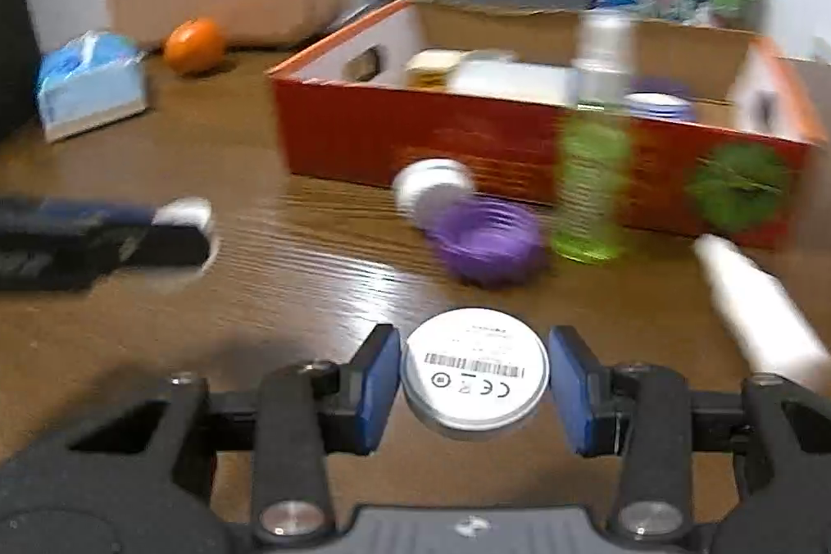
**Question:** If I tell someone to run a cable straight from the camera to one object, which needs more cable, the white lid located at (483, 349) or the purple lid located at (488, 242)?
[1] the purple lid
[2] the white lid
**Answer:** [1]

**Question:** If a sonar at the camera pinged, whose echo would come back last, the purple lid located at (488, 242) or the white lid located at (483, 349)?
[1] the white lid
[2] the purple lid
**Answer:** [2]

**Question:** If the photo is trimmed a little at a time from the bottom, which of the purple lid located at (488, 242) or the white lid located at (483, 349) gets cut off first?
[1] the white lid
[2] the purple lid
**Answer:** [1]

